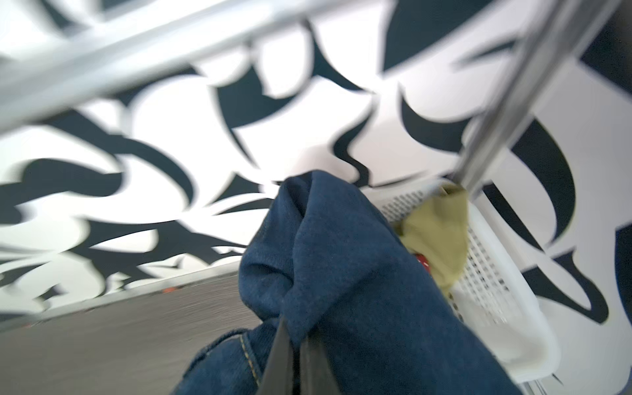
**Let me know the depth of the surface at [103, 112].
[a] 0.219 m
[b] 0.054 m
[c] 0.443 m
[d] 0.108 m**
[a]

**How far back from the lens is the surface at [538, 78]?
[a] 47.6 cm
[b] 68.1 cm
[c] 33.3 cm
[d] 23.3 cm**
[d]

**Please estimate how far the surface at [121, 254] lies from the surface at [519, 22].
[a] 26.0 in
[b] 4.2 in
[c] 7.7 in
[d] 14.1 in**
[a]

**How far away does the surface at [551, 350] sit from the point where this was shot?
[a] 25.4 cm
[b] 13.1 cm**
[a]

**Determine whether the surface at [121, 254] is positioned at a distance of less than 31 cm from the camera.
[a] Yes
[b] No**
[b]

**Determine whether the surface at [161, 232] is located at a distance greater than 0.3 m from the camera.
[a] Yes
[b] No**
[a]

